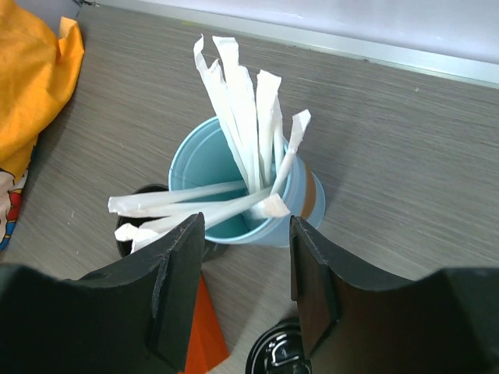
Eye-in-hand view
Prompt: Which way should the end effector shift to line up with the blue cup, left or right?
Response: left

